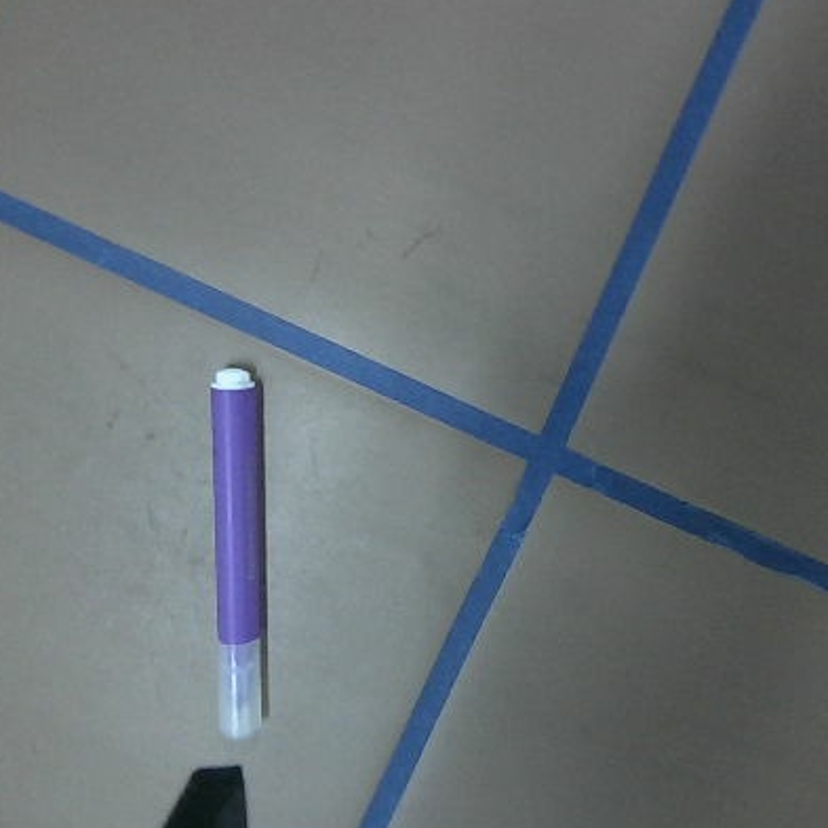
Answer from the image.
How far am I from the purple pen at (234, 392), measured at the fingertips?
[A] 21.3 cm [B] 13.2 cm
A
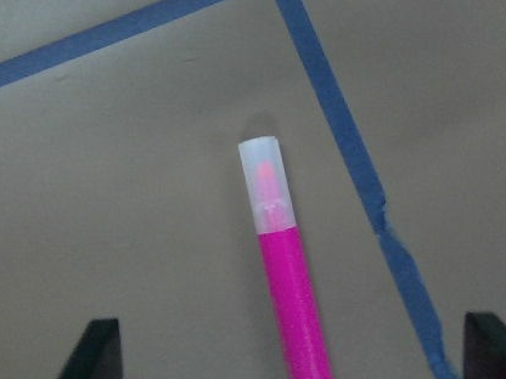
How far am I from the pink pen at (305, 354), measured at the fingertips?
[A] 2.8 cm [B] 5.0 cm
B
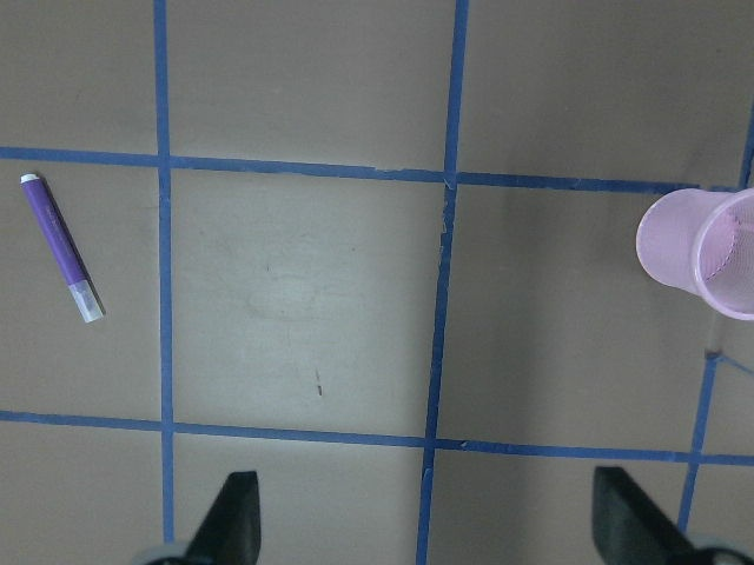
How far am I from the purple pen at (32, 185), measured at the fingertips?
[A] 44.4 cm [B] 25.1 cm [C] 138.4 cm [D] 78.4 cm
A
